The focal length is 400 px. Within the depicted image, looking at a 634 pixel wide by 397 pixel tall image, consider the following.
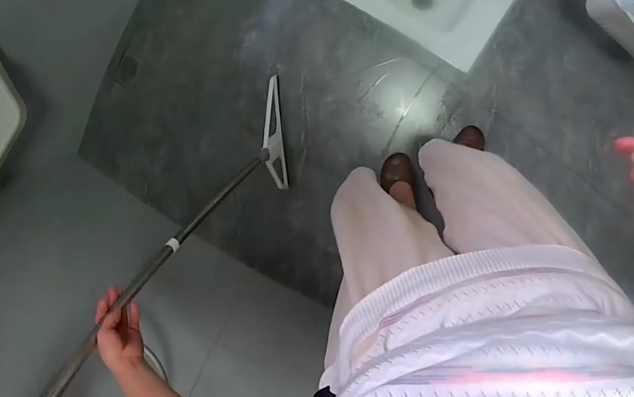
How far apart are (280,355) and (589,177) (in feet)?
3.31

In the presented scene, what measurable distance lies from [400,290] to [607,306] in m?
0.19

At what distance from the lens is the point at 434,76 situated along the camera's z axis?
1.04 meters

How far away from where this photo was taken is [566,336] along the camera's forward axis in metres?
0.17

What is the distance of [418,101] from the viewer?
1.07 meters

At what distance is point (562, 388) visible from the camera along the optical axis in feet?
0.49

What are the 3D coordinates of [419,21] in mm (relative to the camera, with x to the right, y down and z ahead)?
(267, -512, 1045)

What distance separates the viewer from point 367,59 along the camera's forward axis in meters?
1.06

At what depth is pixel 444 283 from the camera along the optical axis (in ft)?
1.09

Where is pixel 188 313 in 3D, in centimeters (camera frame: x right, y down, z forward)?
(-32.0, 26.1, 89.9)

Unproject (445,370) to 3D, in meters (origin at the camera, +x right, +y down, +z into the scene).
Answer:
(0.061, 0.086, 0.179)

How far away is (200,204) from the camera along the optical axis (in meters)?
1.23

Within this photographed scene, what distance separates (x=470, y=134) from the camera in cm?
104.5

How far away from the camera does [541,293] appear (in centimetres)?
28.5
